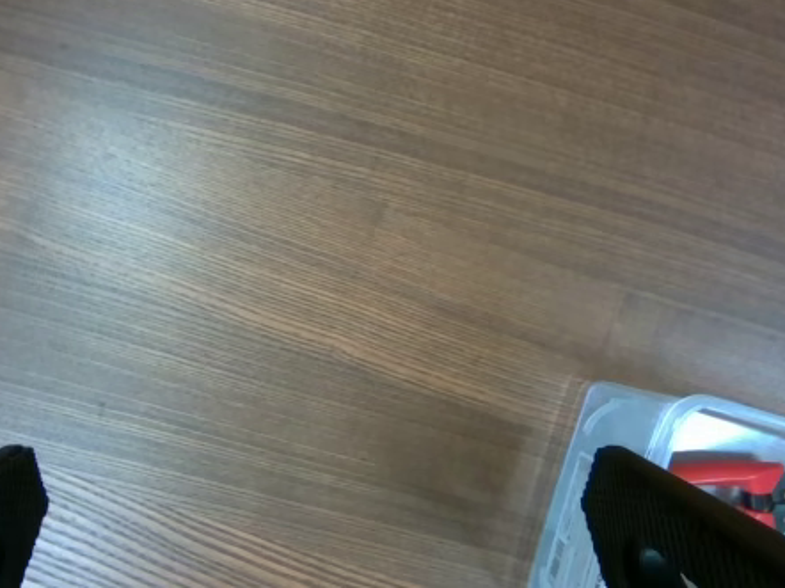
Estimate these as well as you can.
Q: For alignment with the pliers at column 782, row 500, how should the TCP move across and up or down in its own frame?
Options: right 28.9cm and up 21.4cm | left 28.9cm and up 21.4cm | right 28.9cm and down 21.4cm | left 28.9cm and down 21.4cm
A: right 28.9cm and down 21.4cm
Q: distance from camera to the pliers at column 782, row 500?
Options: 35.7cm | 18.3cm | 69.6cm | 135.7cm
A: 35.7cm
